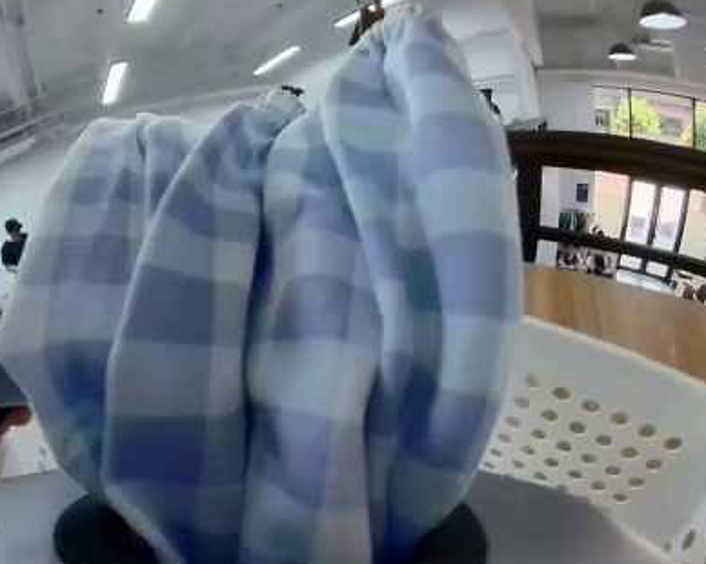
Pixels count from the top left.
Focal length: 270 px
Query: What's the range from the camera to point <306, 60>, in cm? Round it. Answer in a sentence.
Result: In camera coordinates, point <306, 60> has a depth of 428 cm.
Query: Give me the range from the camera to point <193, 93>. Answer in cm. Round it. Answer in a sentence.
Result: The z-distance from the camera to point <193, 93> is 388 cm.
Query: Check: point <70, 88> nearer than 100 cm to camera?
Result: no
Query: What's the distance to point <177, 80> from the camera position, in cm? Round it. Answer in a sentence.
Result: The camera sees point <177, 80> at a depth of 358 cm.
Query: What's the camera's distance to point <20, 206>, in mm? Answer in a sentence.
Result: The z-distance from the camera to point <20, 206> is 2047 mm.
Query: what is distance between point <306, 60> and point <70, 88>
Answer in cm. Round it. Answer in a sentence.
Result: Between point <306, 60> and point <70, 88>, the distance is 400 cm.
